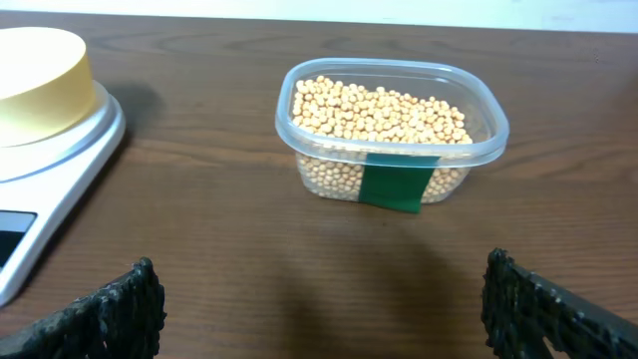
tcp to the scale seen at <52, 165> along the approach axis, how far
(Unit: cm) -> 15.0
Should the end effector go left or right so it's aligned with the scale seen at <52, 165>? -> left
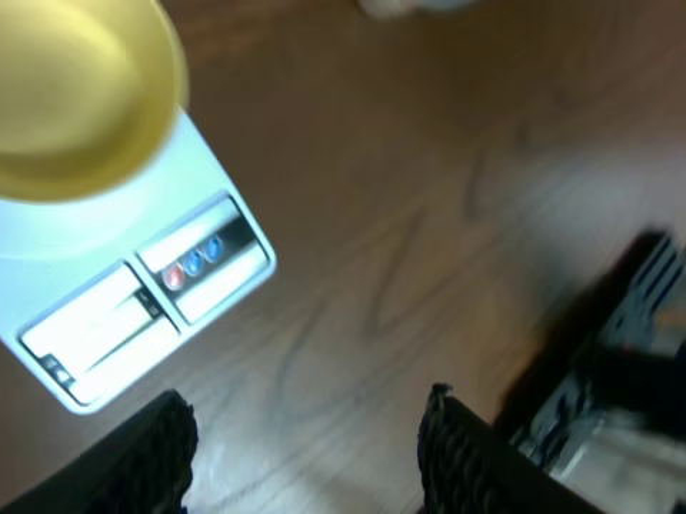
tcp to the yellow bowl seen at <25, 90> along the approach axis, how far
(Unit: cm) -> 16.1
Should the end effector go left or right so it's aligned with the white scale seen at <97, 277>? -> left
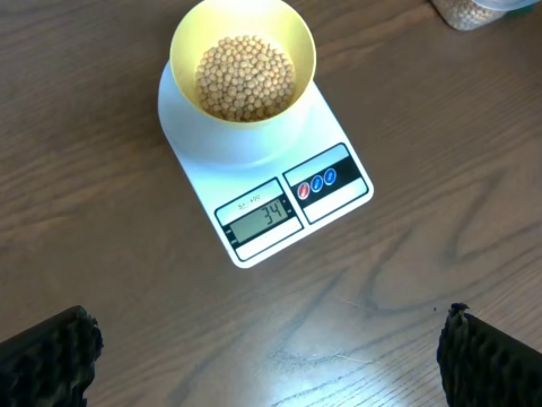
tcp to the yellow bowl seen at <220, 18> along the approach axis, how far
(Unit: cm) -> 29.1
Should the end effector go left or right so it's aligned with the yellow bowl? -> left
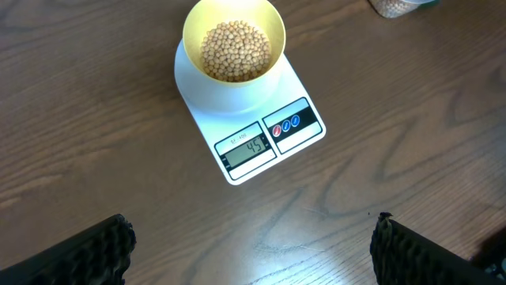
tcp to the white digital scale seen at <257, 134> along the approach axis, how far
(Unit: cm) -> 24.2
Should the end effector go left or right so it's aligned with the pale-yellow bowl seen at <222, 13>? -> left
